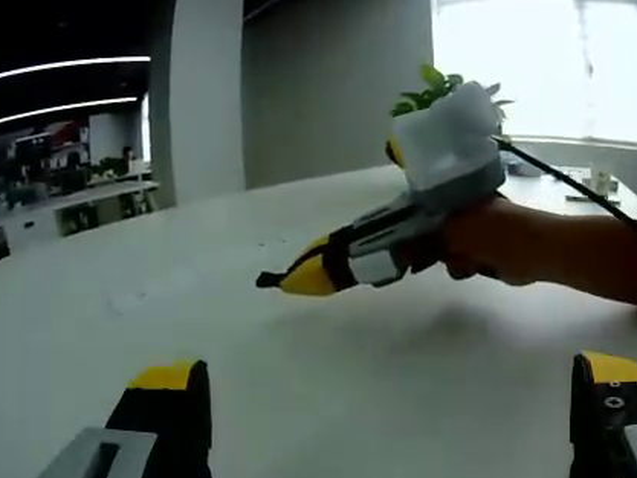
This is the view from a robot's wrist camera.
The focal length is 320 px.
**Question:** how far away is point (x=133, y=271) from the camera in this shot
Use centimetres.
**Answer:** 40.8

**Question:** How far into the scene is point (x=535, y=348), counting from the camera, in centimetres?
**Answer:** 18.6

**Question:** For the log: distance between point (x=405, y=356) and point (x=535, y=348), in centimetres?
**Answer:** 9.7

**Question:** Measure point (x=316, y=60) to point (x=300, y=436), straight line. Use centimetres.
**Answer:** 315.0

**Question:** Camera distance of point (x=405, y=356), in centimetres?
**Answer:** 21.4

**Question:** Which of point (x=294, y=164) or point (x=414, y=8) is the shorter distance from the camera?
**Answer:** point (x=414, y=8)

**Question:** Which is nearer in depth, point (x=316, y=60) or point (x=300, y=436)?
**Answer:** point (x=300, y=436)

